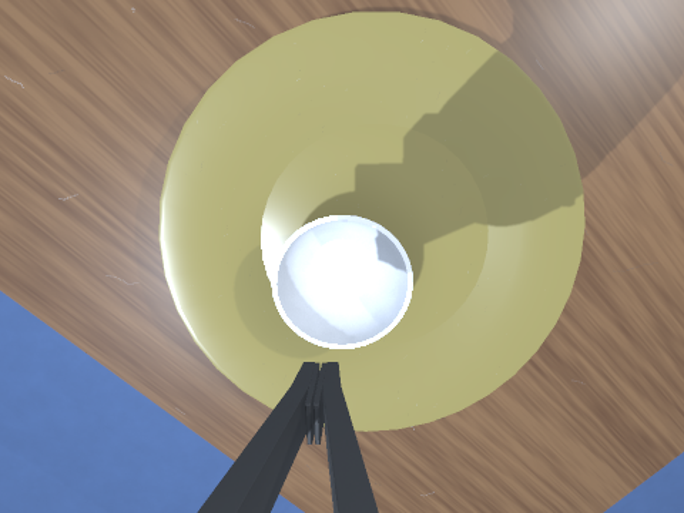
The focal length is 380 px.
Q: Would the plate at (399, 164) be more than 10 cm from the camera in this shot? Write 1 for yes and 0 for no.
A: 1
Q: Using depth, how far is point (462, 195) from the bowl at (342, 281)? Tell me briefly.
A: About 10 cm.
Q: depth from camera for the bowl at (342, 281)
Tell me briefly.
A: Roughly 26 cm.
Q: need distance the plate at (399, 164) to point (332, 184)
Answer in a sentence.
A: It's about 4 cm.
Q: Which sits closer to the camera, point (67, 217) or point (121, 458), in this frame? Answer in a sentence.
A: The closer one is point (67, 217).
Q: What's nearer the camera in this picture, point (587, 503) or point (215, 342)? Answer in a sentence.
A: Point (215, 342) is closer.
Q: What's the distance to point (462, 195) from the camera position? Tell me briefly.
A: Roughly 25 cm from the viewpoint.
